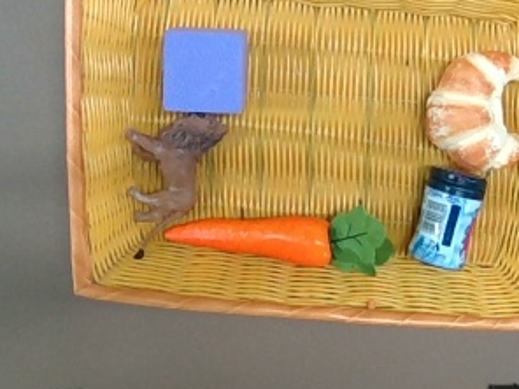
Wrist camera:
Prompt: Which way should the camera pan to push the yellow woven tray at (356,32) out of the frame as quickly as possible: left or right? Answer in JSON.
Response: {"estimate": "left"}

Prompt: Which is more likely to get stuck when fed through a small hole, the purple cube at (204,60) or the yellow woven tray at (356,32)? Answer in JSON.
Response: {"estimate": "the yellow woven tray"}

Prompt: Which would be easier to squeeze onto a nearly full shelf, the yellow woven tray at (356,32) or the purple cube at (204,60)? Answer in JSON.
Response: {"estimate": "the purple cube"}

